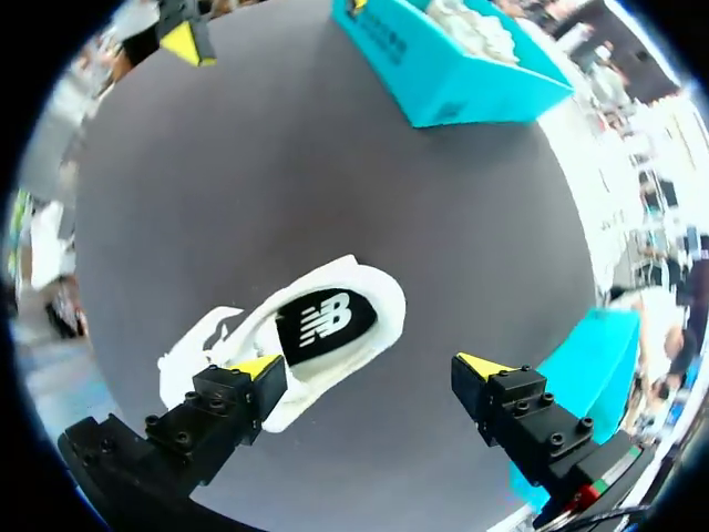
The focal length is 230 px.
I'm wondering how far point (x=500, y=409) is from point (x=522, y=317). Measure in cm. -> 28.8 cm
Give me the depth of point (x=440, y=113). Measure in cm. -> 23.4 cm
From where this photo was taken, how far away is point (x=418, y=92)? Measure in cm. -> 21.5 cm
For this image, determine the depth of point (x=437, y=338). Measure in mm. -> 262 mm
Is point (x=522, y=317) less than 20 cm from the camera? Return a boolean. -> false
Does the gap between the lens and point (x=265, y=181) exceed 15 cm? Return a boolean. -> true
